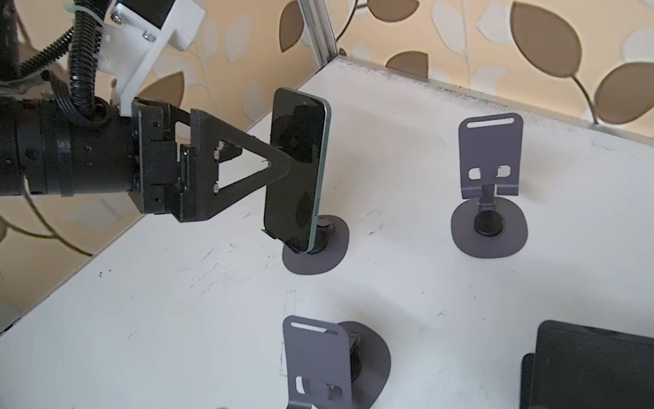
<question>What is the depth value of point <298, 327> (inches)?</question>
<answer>approx. 12.0 in</answer>
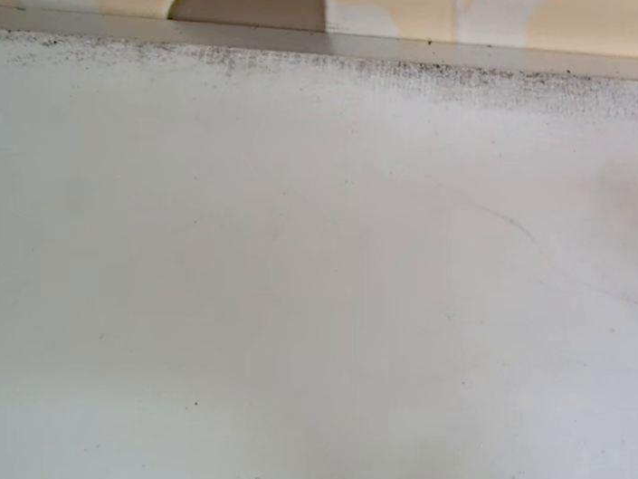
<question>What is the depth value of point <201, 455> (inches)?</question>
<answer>approx. 11.5 in</answer>
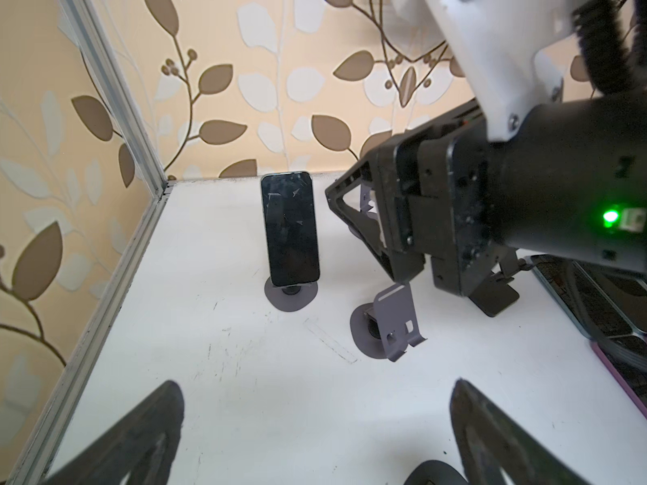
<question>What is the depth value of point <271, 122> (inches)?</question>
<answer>approx. 24.2 in</answer>
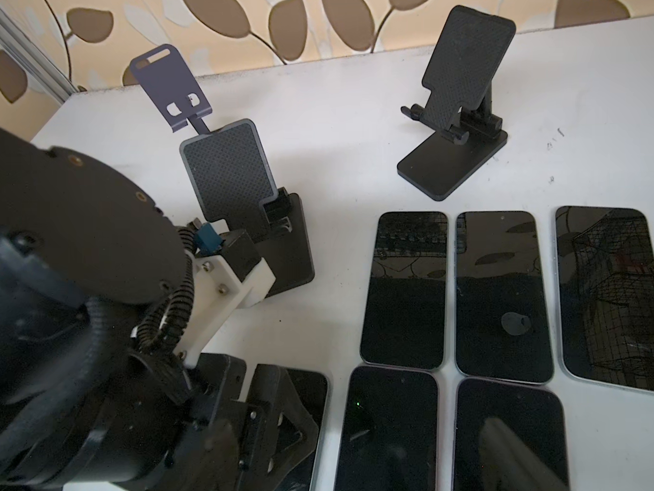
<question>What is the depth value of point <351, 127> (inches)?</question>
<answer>approx. 17.3 in</answer>
